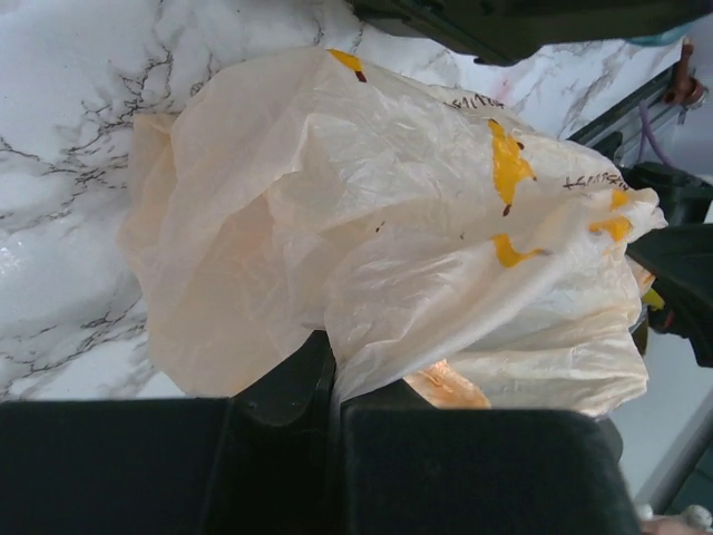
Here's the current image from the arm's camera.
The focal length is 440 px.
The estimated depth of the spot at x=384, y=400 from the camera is 3.1 inches.
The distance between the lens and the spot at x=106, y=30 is 8.8 inches.
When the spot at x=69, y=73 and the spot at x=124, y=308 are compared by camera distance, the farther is the spot at x=124, y=308.
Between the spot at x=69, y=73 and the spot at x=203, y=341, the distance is 6.3 inches.
